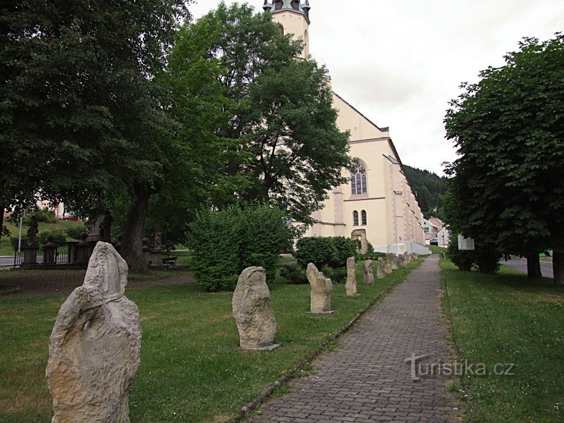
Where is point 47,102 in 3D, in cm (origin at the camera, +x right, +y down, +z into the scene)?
(-677, -313, 1205)

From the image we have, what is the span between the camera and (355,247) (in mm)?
22047

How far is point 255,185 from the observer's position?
25.4m

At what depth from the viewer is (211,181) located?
21281 millimetres

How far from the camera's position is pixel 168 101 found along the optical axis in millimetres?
17328

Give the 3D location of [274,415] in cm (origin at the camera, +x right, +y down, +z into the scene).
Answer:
(-8, 217, 445)

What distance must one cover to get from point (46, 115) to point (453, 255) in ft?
76.0

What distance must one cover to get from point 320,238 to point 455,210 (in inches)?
236

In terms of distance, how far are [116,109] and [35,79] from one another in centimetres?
308

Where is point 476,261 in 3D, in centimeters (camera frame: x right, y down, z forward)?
(1096, 282, 2355)

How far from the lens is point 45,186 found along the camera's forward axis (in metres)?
12.8

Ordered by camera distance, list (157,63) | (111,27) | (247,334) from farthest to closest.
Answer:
1. (157,63)
2. (111,27)
3. (247,334)

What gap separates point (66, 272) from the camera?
20500 millimetres

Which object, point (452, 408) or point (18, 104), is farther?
point (18, 104)

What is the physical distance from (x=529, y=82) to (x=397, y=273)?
1348cm

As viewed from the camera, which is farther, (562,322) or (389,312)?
(389,312)

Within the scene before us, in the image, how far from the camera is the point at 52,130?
12.7 metres

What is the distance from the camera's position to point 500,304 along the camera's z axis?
11.3 meters

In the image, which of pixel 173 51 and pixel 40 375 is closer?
pixel 40 375

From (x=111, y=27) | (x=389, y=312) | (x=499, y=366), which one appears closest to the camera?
(x=499, y=366)

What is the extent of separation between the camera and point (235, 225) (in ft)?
48.5

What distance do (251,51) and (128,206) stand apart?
12.4 m

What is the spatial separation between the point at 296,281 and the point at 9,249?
135 ft
